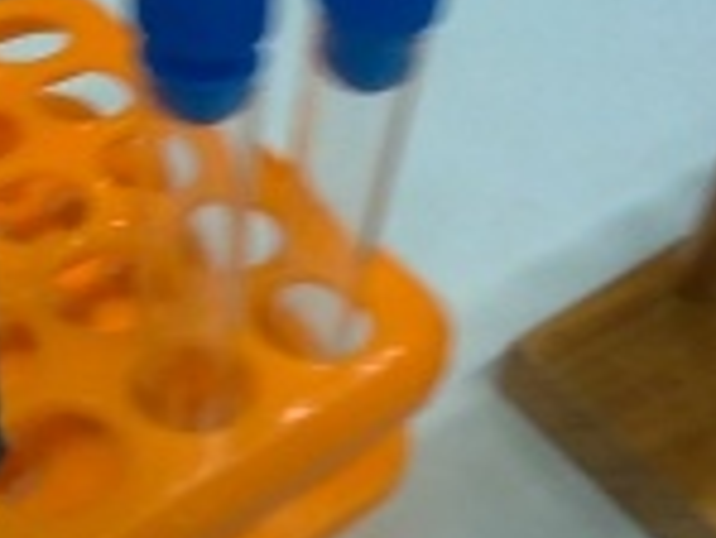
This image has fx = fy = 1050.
<question>Estimate the camera's range to the spot at column 252, row 112.
(1) 5.8 centimeters
(2) 11.8 centimeters</question>
<answer>2</answer>
<question>How far does the camera sit from the spot at column 473, row 160?
(1) 27.4 centimeters
(2) 59.9 centimeters</question>
<answer>1</answer>
<question>Which sits further from the lens, the spot at column 699, row 319 or the spot at column 593, row 55?
(1) the spot at column 699, row 319
(2) the spot at column 593, row 55</question>
<answer>2</answer>
<question>Measure the spot at column 295, row 252 to the spot at column 473, row 160, straight line.
(1) 13.6 centimeters
(2) 28.9 centimeters
(3) 9.3 centimeters
(4) 19.8 centimeters</question>
<answer>1</answer>
<question>Estimate the camera's range to the spot at column 511, row 45.
(1) 6.8 centimeters
(2) 31.7 centimeters
(3) 14.6 centimeters
(4) 68.6 centimeters</question>
<answer>2</answer>
<question>Is the spot at column 12, row 2 farther from the camera than the spot at column 295, row 252?
(1) Yes
(2) No</question>
<answer>1</answer>
